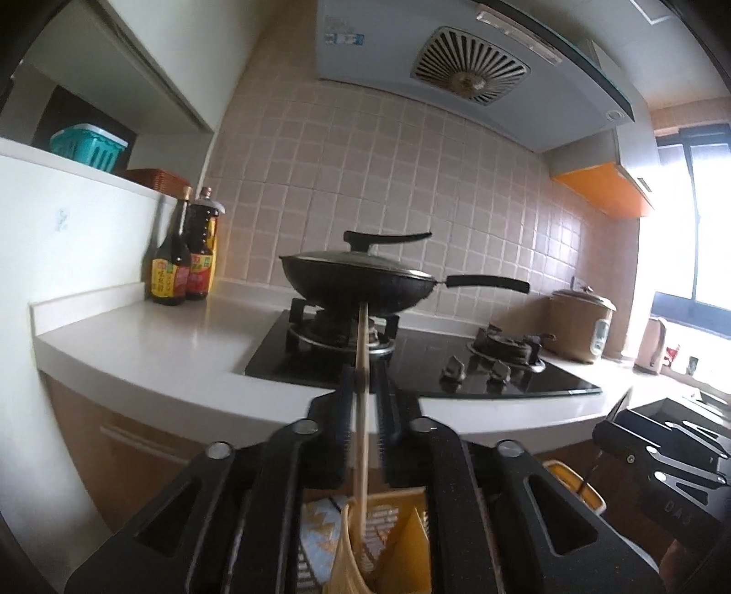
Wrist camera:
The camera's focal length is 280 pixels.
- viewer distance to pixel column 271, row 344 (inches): 17.4
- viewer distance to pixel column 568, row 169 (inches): 31.2
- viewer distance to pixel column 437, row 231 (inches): 33.9
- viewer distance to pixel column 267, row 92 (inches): 27.3
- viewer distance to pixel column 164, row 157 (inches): 25.4
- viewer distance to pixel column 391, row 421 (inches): 3.2
